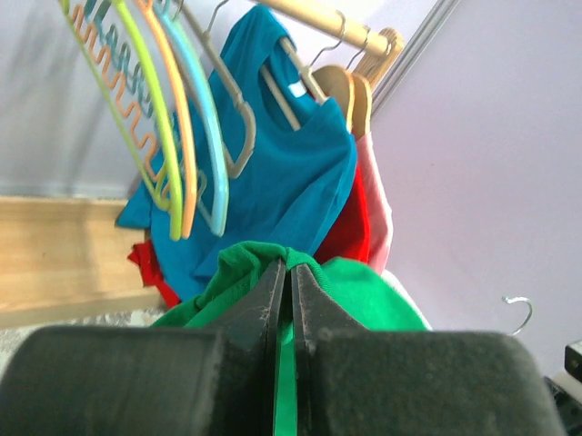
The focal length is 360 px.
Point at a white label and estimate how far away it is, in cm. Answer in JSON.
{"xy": [297, 90], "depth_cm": 54.0}
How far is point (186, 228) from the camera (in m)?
0.35
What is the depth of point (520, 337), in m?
0.75
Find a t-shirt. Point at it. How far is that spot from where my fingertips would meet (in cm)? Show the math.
Where the fingertips would meet: at (284, 267), depth ≈ 14.9 cm
T-shirt: at (378, 208), depth ≈ 55.0 cm
Ahead = object depth - fingertip depth = 55.0 - 14.9 = 40.1 cm
Right of the fingertips ≈ 13.7 cm
Down from the fingertips ≈ -4.1 cm
Straight-line distance = √(ahead² + right² + down²) = √(40.1² + 13.7² + (-4.1)²) = 42.6 cm
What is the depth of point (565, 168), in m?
0.69
